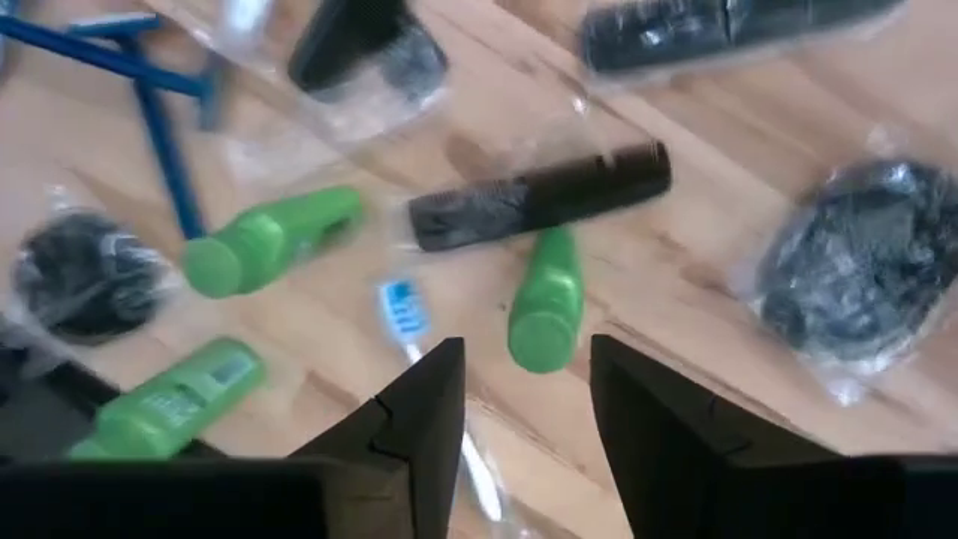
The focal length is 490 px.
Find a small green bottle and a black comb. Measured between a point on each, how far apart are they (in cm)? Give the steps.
Small green bottle: pixel (154, 418), depth ≈ 22.1 cm
Black comb: pixel (577, 189), depth ≈ 23.2 cm
Gap in the image plane ≈ 22.4 cm
Depth gap = 23.2 - 22.1 = 1.1 cm
Distance = √(gap in the image plane² + depth gap²) = √(22.4² + 1.1²) = 22.4 cm
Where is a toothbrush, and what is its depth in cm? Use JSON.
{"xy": [400, 306], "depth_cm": 25.6}
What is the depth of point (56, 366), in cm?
30.6
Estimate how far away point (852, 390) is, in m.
0.245
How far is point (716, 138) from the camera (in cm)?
22.3
